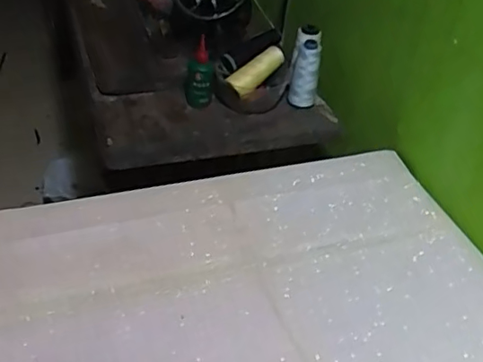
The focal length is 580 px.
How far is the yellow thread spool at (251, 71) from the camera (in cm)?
95.7
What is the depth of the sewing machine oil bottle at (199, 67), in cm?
94.4
